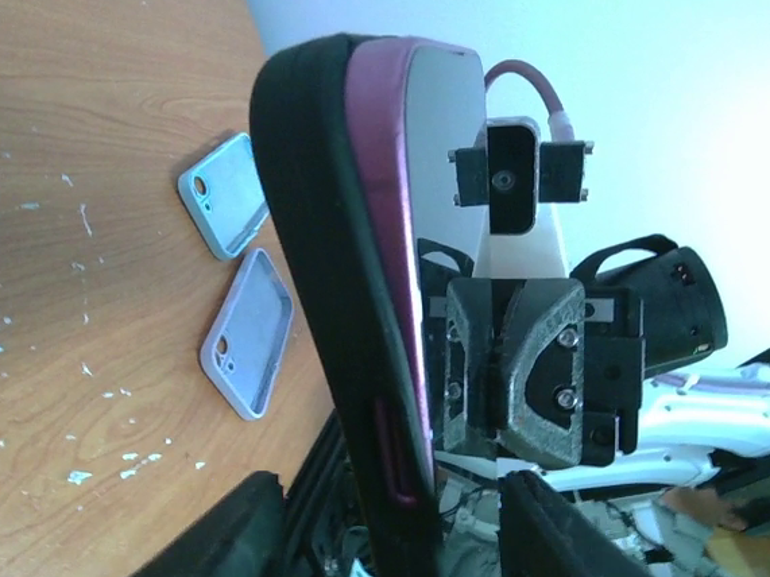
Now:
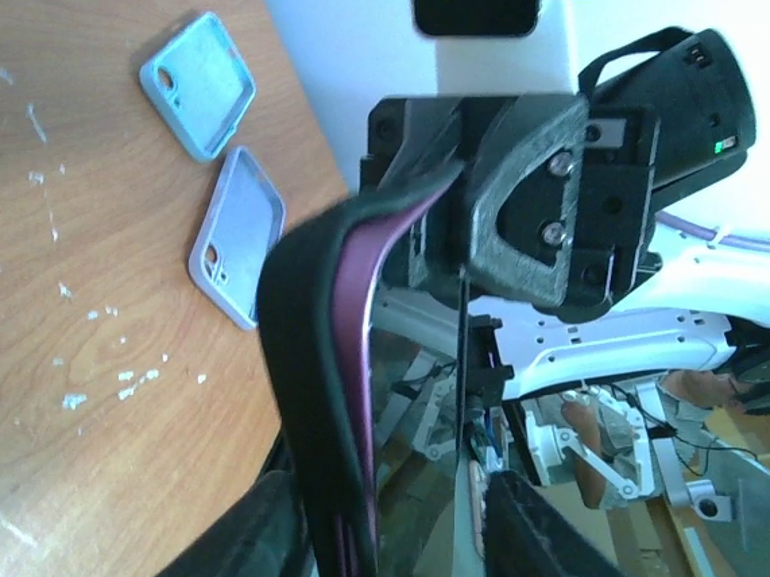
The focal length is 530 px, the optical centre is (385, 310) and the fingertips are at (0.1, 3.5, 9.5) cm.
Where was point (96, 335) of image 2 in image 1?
[108, 414]
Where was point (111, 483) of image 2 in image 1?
[101, 564]
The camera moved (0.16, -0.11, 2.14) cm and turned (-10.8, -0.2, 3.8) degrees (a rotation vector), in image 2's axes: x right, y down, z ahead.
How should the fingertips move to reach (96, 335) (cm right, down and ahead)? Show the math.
In image 1: (108, 414)
Lens distortion: small
Corrected for the turn = (108, 414) rotated by (10.8, 0.2, -3.8) degrees = (120, 330)
Shift in x = 120 - 96 = 24 px
Pixels from centre = 120 - 385 = -265 px
Depth = (focal length * move right - pixels from centre * move ahead) / shift = (530 * 0.16 - (-265) * 2.14) / 24 = (84.8 - (-567.1)) / 24 = 651.9 / 24 = 27.2 cm
Right of the camera ~ -15.0 cm
Down from the camera ~ 1.3 cm
Offset = (right, down, depth) - fingertips = (-15.0, 1.3, 27.2) - (0.1, 3.5, 9.5) = (-15.1, -2.2, 17.7) cm
Is that point where the fingertips would close? no
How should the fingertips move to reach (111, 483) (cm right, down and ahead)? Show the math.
In image 1: (101, 564)
Lens distortion: small
Corrected for the turn = (101, 564) rotated by (10.8, 0.2, -3.8) degrees = (136, 466)
Shift in x = 136 - 111 = 25 px
Pixels from centre = 136 - 385 = -249 px
Depth = (focal length * move right - pixels from centre * move ahead) / shift = (530 * 0.16 - (-249) * 2.14) / 25 = (84.8 - (-532.86)) / 25 = 617.66 / 25 = 24.7 cm
Right of the camera ~ -12.9 cm
Down from the camera ~ 8.2 cm
Offset = (right, down, depth) - fingertips = (-12.9, 8.2, 24.7) - (0.1, 3.5, 9.5) = (-13.0, 4.7, 15.2) cm
Is that point where the fingertips would close? no
